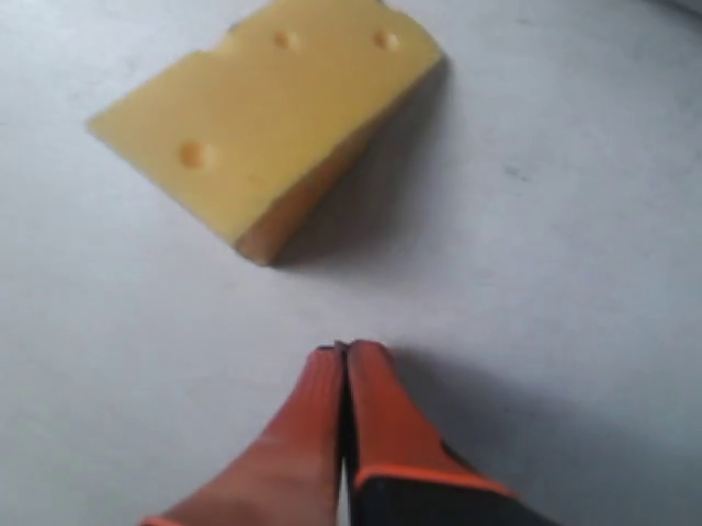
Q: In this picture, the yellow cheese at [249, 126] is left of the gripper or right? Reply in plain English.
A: Left, as far as I can tell.
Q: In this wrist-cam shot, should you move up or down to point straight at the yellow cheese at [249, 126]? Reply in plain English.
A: Up, in the camera frame.
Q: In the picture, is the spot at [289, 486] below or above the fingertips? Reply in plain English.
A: The spot at [289, 486] appears below the fingertips in the picture.
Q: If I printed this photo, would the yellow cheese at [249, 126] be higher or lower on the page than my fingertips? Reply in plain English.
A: The yellow cheese at [249, 126] is higher in the photo.
